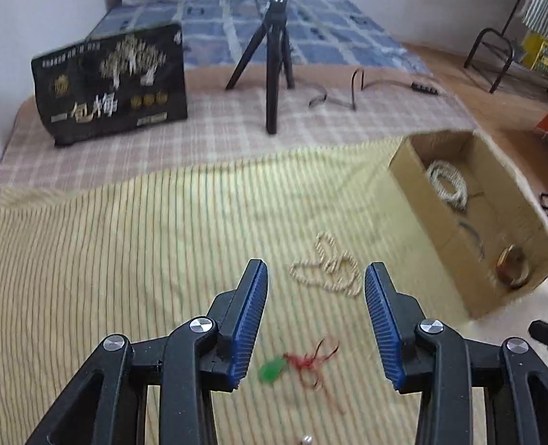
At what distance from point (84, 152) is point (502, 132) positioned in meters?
1.645

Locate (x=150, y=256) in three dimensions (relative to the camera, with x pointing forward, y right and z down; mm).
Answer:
(298, -132, 38)

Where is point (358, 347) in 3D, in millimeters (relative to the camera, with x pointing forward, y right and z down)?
(268, 79, 125)

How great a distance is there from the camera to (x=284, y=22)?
34.8 cm

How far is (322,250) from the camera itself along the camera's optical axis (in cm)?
32.2

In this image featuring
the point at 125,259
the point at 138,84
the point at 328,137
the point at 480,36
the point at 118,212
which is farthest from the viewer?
the point at 480,36

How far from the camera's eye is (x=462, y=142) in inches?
15.80

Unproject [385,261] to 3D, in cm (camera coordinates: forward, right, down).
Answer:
(32.0, 12.4, 4.6)

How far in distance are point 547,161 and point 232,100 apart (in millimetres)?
1633

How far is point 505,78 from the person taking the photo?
1.627m

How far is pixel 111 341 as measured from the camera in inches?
2.86

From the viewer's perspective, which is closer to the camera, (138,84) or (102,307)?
(102,307)

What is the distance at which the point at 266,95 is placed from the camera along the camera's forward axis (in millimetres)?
406

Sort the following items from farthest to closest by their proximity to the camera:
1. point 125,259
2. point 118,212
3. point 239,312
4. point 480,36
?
point 480,36, point 118,212, point 125,259, point 239,312

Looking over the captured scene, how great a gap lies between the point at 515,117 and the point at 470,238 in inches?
62.69

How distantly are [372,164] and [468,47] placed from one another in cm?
213.1

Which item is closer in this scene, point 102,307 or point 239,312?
point 239,312

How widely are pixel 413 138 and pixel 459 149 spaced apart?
0.127m

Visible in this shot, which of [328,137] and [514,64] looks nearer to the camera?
[328,137]

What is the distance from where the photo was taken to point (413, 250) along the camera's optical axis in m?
0.331

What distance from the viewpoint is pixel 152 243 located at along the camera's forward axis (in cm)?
30.7

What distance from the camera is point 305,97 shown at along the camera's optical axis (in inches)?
19.07

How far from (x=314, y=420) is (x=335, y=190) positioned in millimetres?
269
